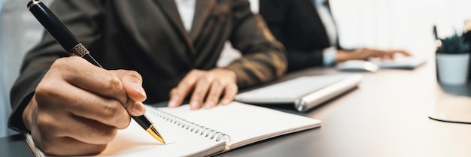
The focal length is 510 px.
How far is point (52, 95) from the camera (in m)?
0.58
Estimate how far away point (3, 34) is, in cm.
100.5
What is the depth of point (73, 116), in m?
0.60
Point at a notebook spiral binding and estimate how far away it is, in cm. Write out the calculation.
Position in the image: (190, 125)
Edge pixels: (147, 108), (230, 140)
Size in pixels = √((230 − 147)² + (140 − 108)²) = 89 px
Real size ≈ 12.0 cm
Depth = focal length × real size / size in pixels = 510 × 12.0 / 89 = 68.8 cm
